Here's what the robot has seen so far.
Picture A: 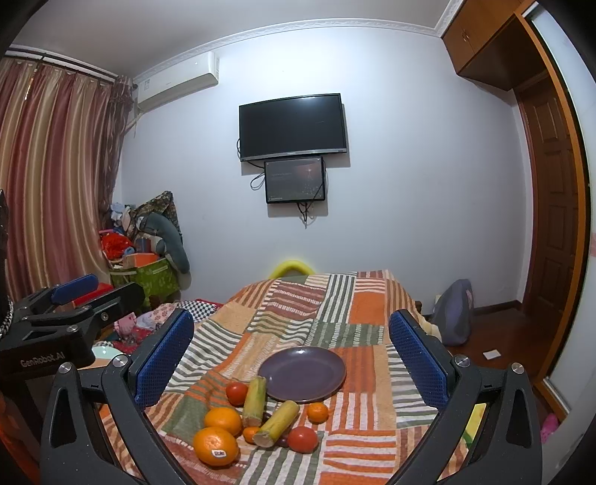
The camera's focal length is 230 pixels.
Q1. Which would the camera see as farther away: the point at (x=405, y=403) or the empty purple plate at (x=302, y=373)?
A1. The empty purple plate at (x=302, y=373).

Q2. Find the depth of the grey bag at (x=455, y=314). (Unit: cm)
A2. ~121.3 centimeters.

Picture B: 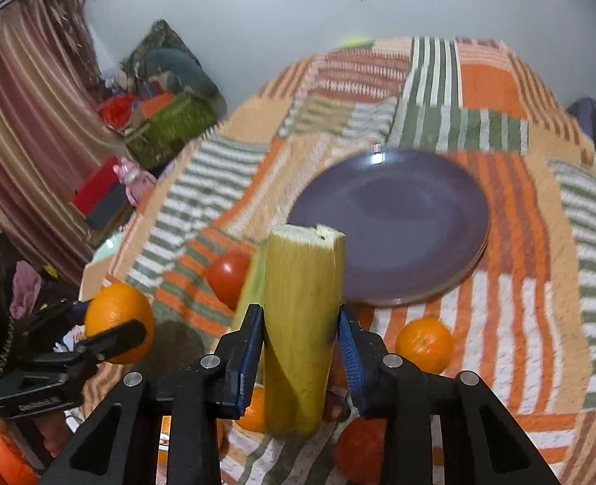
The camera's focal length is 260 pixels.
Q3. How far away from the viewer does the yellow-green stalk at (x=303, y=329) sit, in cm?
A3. ~9.7 centimeters.

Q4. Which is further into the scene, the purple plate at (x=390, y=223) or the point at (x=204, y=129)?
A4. The point at (x=204, y=129).

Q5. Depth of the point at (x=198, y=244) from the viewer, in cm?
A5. ~29.4 centimeters.

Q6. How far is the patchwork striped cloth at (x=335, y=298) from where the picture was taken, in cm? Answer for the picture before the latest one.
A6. ~78.9 centimeters.

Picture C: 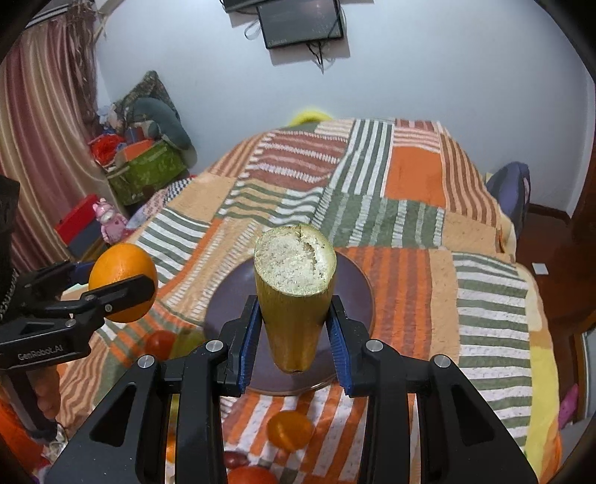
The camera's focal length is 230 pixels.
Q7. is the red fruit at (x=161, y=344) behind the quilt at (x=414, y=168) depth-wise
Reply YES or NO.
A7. NO.

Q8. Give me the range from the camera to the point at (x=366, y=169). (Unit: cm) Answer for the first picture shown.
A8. ~146.0 centimeters.

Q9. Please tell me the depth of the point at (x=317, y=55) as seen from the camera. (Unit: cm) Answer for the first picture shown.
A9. ~135.3 centimeters.

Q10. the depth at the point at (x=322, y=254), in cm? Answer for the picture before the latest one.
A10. ~9.6 centimeters.

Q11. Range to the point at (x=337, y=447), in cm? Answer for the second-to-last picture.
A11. ~10.4 centimeters.

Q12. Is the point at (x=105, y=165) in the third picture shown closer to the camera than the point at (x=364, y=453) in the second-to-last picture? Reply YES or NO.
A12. NO.

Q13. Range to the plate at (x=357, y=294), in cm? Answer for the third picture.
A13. ~23.7 centimeters.

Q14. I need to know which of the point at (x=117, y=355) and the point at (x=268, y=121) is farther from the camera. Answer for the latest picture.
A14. The point at (x=268, y=121).

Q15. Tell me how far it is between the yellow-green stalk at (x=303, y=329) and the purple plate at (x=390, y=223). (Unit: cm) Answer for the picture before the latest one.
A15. ~15.6 centimeters.

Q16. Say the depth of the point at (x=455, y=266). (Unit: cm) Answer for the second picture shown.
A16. ~16.4 centimeters.

